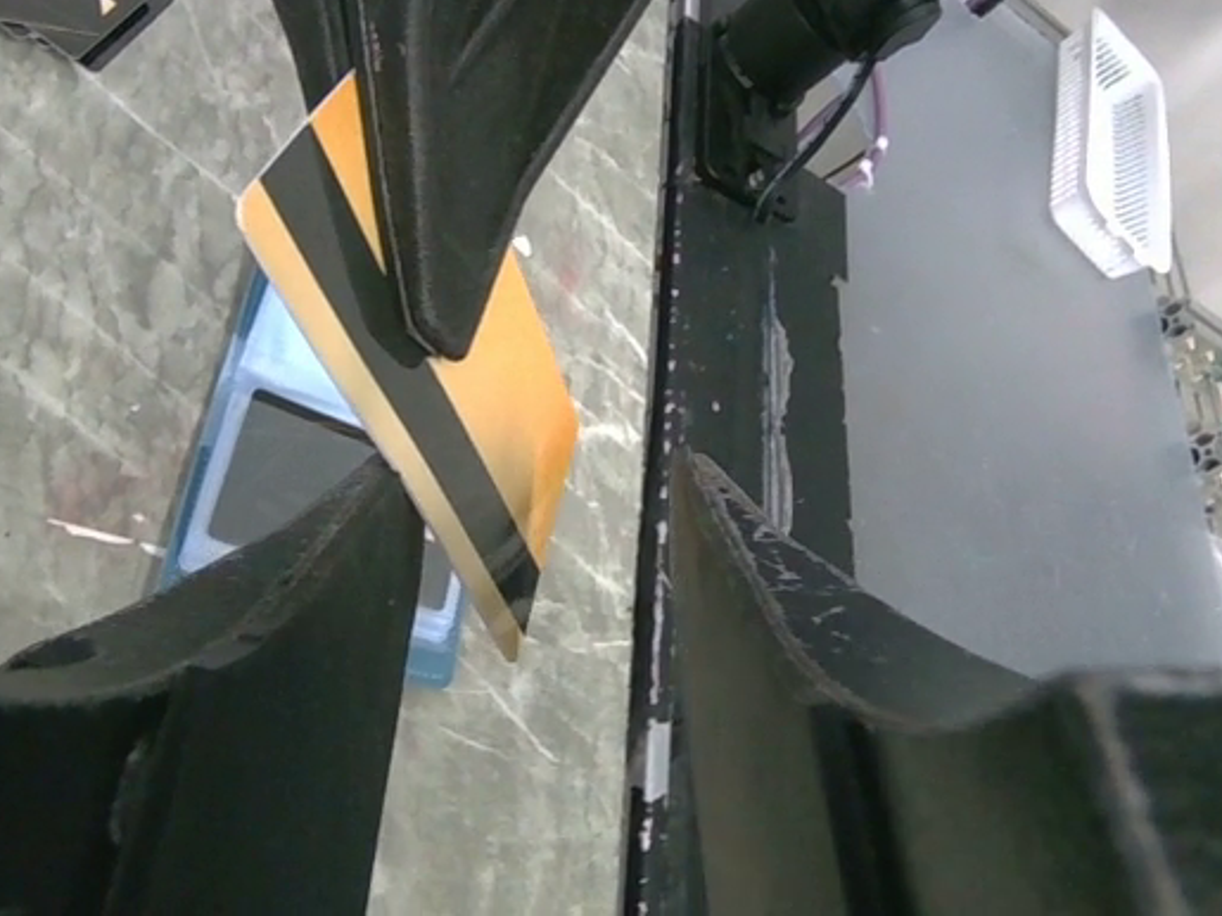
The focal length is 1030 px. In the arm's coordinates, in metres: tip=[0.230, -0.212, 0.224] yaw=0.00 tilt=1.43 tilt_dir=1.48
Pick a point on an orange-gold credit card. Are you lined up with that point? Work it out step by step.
Orange-gold credit card: pixel (471, 423)
Where the gripper would land if lowered straight down: (503, 501)
Gap right in the picture ≈ -0.009 m
Gap up in the picture ≈ 0.008 m
Picture right, in the arm's axes = (cos(yaw), sin(yaw)) = (cos(0.00), sin(0.00)) = (1.000, 0.000)
Picture up, in the arm's axes = (-sin(yaw), cos(yaw)) = (0.000, 1.000)
Move = gap right × picture right + gap up × picture up = -0.009 × (1.000, 0.000) + 0.008 × (0.000, 1.000) = (-0.009, 0.008) m
Goal = tip + move = (0.230, -0.212) + (-0.009, 0.008) = (0.221, -0.204) m
Length of the move = √((-0.009)² + 0.008²) = 0.012 m
Lined up (within 0.02 m)? 0.012 < 0.02, so yes
